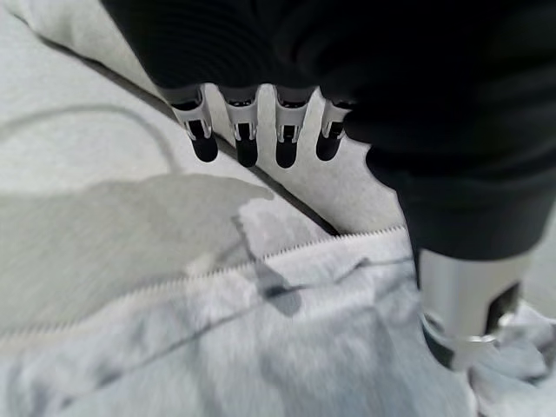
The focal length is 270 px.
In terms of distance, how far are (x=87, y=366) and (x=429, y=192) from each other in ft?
0.471

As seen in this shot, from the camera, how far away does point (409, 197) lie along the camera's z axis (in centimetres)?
6.6

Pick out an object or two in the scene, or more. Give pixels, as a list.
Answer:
- jacket (261, 348)

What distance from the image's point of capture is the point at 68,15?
0.225m

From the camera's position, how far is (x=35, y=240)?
0.460 feet

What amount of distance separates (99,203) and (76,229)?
0.021 m

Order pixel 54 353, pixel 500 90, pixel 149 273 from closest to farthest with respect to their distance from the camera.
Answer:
pixel 500 90, pixel 54 353, pixel 149 273

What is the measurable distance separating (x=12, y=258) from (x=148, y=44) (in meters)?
0.134

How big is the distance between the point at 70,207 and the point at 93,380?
0.098 m

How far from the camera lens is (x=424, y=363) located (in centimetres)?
16.1

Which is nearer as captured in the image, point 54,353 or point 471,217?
point 471,217

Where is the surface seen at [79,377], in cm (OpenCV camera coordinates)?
(-8.4, 6.3, 11.1)

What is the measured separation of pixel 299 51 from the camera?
0.057m

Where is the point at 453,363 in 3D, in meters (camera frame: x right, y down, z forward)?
(0.058, 0.047, 0.093)

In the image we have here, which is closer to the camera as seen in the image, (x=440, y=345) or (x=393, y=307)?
(x=440, y=345)

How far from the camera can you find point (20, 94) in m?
0.184

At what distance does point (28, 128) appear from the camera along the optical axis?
0.173 m

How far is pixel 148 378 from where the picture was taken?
118 millimetres
